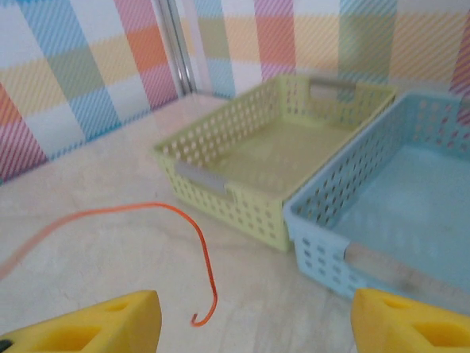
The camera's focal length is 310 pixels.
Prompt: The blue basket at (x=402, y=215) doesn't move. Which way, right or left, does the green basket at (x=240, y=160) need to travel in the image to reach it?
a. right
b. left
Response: a

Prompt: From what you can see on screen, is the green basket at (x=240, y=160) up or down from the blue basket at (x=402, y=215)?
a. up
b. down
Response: a

